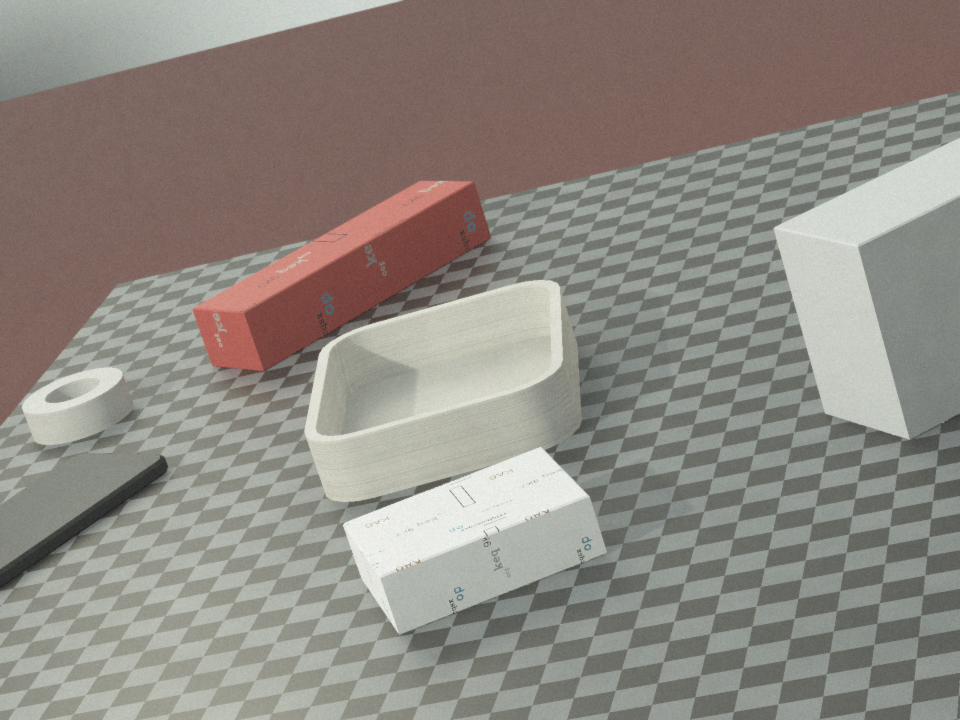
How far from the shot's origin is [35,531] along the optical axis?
1457 millimetres

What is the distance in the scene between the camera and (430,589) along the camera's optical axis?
122.8cm

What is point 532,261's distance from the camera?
1.653 meters

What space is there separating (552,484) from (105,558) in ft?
0.882

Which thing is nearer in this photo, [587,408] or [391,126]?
[587,408]

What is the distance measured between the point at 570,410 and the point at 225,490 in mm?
187

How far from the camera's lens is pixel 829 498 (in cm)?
123.0

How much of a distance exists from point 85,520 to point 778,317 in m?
0.360

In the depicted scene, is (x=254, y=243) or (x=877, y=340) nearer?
(x=877, y=340)

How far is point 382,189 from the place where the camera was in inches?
193.70

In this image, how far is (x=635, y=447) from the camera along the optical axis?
1.347 metres

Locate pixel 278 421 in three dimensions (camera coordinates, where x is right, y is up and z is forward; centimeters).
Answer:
(-10.5, -3.2, 152.8)

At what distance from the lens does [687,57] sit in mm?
5131

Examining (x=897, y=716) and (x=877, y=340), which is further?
(x=877, y=340)

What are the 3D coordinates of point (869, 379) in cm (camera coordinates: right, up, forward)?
(16.9, -0.8, 126.9)

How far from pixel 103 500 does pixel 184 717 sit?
10.78 inches

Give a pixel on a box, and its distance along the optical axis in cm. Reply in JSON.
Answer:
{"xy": [341, 275], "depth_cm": 164.3}

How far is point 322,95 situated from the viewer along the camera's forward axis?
223.61 inches
